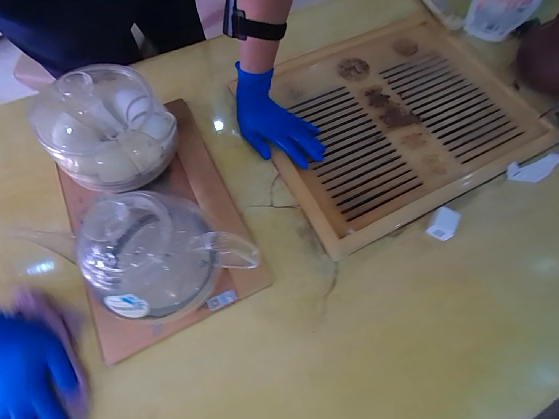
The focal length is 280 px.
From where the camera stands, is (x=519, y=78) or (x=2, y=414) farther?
(x=519, y=78)

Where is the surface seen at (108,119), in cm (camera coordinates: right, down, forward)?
(-24.1, -12.7, 39.9)

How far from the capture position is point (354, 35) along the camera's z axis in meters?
0.62

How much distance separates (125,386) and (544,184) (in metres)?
0.69

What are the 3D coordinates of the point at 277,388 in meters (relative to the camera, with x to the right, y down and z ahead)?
(-0.002, 0.230, 0.358)

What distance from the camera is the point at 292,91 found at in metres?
0.54

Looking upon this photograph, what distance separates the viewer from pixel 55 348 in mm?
337

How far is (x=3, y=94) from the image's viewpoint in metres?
1.33

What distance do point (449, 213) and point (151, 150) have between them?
0.42m

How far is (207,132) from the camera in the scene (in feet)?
1.60

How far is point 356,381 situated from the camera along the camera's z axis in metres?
0.35

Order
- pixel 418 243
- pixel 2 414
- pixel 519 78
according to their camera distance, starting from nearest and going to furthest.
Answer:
pixel 2 414 → pixel 418 243 → pixel 519 78

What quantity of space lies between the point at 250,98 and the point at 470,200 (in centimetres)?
43.2

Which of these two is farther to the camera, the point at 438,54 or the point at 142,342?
the point at 438,54

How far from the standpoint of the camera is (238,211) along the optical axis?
0.42 meters

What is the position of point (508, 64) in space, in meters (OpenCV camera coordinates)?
(0.473, -0.298, 0.595)

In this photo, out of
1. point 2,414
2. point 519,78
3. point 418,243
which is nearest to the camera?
point 2,414

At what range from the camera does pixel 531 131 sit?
0.48m

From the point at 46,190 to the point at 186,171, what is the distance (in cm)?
22.8

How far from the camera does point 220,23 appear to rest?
59.44 inches

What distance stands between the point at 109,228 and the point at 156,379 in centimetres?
22.9

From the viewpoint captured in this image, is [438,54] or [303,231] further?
[438,54]

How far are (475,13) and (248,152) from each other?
0.53m
